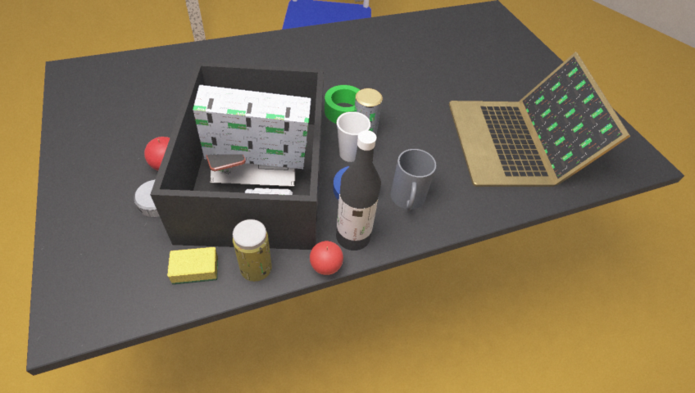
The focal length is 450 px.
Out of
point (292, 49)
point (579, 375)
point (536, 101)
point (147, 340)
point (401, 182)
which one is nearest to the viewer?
point (147, 340)

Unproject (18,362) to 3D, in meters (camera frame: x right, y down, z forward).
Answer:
(-1.175, 0.592, 1.600)

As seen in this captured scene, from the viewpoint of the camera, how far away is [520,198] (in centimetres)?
108.6

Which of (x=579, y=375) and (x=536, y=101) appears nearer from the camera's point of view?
(x=536, y=101)

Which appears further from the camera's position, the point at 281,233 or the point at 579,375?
the point at 579,375

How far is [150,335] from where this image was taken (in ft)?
2.712

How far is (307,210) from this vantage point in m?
0.847

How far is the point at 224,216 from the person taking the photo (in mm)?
861

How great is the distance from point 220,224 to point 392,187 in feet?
1.299

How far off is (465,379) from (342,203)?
114.2 centimetres

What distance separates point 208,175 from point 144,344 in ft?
3.133

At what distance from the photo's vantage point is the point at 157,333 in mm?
832

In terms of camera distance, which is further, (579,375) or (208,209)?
(579,375)

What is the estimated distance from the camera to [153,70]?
4.243ft

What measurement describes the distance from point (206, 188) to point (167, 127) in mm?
242

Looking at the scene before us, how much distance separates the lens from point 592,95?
1092 mm

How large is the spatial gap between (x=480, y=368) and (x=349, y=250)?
40.86 inches

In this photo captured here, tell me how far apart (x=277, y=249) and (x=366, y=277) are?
1008 millimetres

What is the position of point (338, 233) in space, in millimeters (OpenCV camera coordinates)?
(-18, 79, 947)

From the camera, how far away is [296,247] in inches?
37.38

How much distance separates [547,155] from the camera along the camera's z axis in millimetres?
1155

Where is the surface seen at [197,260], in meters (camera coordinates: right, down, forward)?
(-0.295, 0.126, 0.881)

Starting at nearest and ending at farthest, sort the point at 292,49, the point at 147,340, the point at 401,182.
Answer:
the point at 147,340 < the point at 401,182 < the point at 292,49
